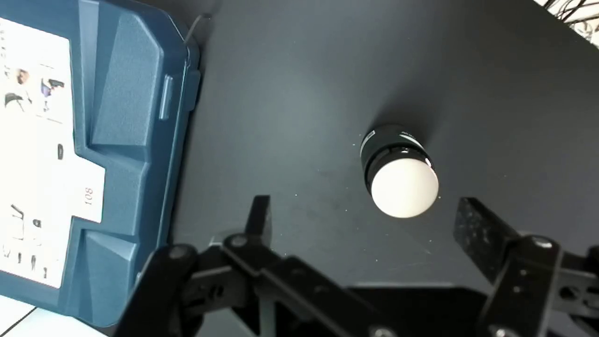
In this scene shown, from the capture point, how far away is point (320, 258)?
18.04 inches

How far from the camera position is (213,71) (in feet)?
1.29

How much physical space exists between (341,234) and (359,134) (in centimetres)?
13.3

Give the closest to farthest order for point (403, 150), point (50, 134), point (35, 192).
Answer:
1. point (403, 150)
2. point (50, 134)
3. point (35, 192)

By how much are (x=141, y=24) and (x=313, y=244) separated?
31.4 centimetres

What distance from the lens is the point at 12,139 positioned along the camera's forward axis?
14.35 inches

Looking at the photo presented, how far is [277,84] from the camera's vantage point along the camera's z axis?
388 mm

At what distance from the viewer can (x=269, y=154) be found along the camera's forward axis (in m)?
0.42

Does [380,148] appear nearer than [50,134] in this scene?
Yes

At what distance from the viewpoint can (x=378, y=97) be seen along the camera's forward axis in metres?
0.38

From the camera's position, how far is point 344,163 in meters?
0.41

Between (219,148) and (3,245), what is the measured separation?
0.928ft

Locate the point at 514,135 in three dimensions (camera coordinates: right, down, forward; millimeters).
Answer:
(235, -36, 376)

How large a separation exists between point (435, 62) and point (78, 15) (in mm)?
344

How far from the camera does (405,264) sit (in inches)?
17.53

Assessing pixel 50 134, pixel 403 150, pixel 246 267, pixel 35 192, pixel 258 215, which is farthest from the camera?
pixel 35 192

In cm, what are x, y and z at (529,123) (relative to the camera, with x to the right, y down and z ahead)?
(24.8, -4.9, 36.9)

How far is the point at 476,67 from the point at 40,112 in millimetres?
447

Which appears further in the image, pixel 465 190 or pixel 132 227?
pixel 465 190

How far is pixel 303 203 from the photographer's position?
0.43m

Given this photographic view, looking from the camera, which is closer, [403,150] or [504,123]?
[403,150]

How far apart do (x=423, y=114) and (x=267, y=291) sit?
1.102 feet

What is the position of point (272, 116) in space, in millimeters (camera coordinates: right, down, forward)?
(-32, -61, 402)
